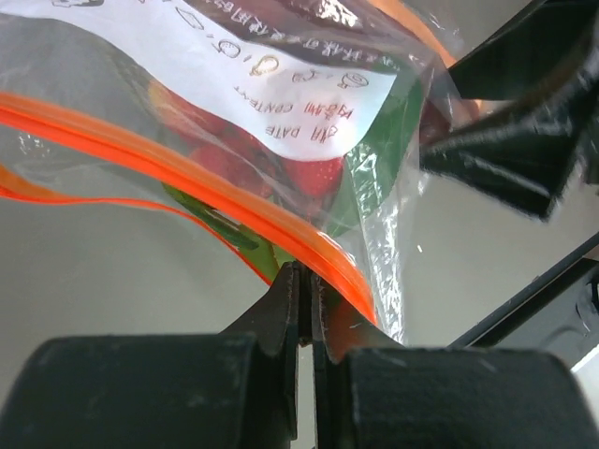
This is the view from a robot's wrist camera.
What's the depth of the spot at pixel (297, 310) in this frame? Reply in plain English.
Maybe 9.7 cm.
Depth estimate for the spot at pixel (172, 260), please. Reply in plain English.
The depth is 24.2 cm.
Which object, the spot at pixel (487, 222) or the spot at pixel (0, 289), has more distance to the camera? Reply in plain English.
The spot at pixel (487, 222) is the more distant one.
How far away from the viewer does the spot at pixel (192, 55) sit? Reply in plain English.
Its depth is about 13.6 cm.
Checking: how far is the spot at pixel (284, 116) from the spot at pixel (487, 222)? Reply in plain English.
They're about 28.6 cm apart.
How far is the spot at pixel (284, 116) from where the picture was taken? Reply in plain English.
Looks like 12.7 cm.
